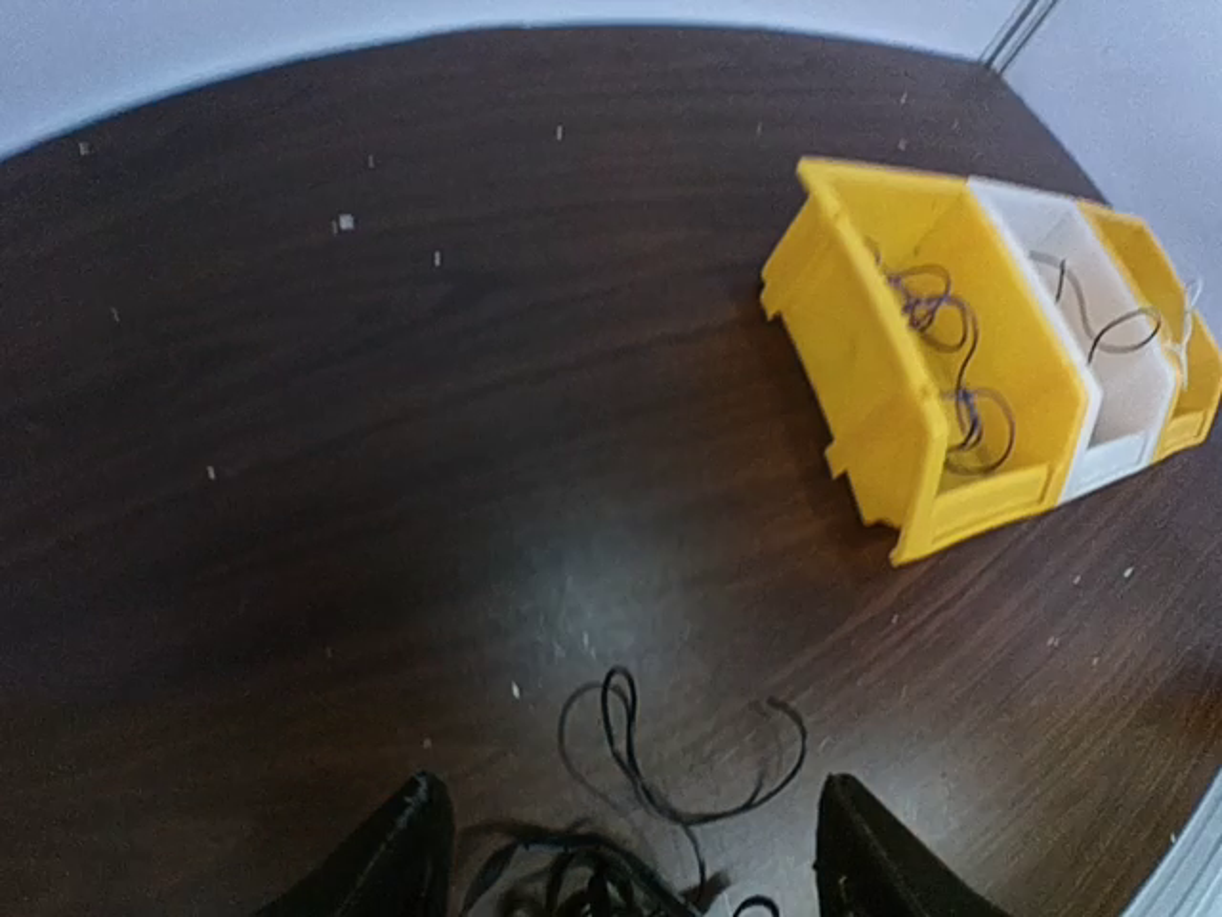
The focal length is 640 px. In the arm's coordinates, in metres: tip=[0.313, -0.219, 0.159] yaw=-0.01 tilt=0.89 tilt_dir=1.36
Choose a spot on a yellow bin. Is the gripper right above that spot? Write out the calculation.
Yellow bin: pixel (881, 381)
Spot straight below the gripper: (544, 783)
Offset right in the image ≈ 0.127 m
Offset up in the image ≈ 0.155 m
Image right, in the arm's axes = (cos(yaw), sin(yaw)) = (cos(-0.01), sin(-0.01)) = (1.000, -0.010)
Image up, in the arm's axes = (-sin(yaw), cos(yaw)) = (0.010, 1.000)
Move = offset right × image right + offset up × image up = 0.127 × (1.000, -0.010) + 0.155 × (0.010, 1.000) = (0.129, 0.154) m
Target = tip + move = (0.313, -0.219) + (0.129, 0.154) = (0.442, -0.065) m
Length of the move = √(0.129² + 0.154²) = 0.201 m
Lined up (within 0.02 m)? 0.201 ≥ 0.02, so no
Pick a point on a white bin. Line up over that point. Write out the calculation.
White bin: pixel (1041, 224)
Spot straight below the gripper: (544, 783)
Offset right in the image ≈ 0.290 m
Offset up in the image ≈ 0.303 m
Image right, in the arm's axes = (cos(yaw), sin(yaw)) = (cos(-0.01), sin(-0.01)) = (1.000, -0.010)
Image up, in the arm's axes = (-sin(yaw), cos(yaw)) = (0.010, 1.000)
Move = offset right × image right + offset up × image up = 0.290 × (1.000, -0.010) + 0.303 × (0.010, 1.000) = (0.293, 0.300) m
Target = tip + move = (0.313, -0.219) + (0.293, 0.300) = (0.606, 0.081) m
Length of the move = √(0.293² + 0.300²) = 0.419 m
Lined up already (within 0.02 m)? 0.419 ≥ 0.02, so no
